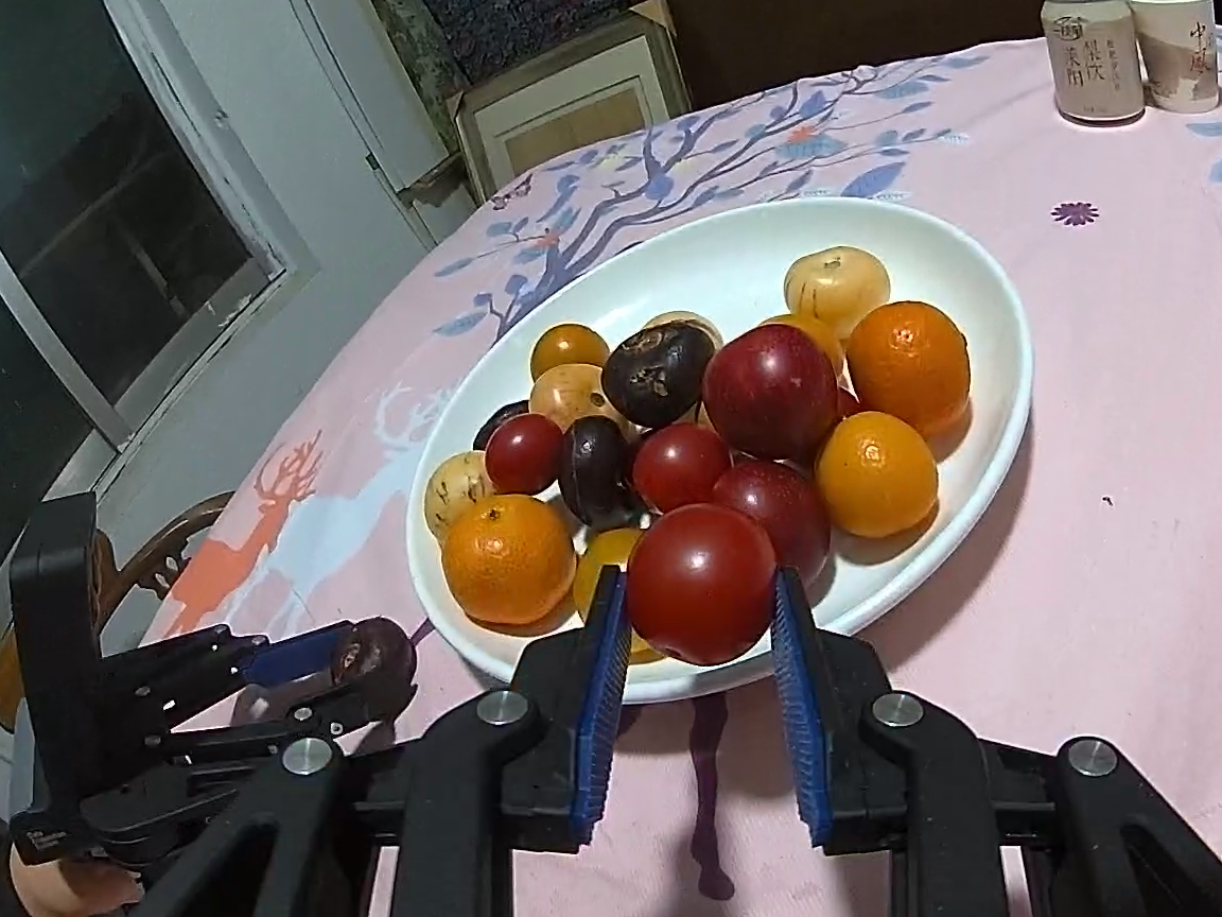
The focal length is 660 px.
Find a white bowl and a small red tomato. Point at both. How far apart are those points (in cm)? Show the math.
White bowl: at (725, 264), depth: about 33.1 cm
Small red tomato: at (700, 576), depth: about 11.1 cm
Offset in the image plane: about 10.8 cm
Depth offset = 33.1 - 11.1 = 22.0 cm
Straight-line distance = sqrt(offset in the image plane^2 + depth offset^2) = sqrt(10.8^2 + 22.0^2) = 24.5 cm
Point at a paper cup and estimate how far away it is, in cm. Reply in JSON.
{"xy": [1172, 16], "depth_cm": 27.2}
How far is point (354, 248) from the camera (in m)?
1.35
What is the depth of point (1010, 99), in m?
0.41
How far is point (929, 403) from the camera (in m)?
0.19
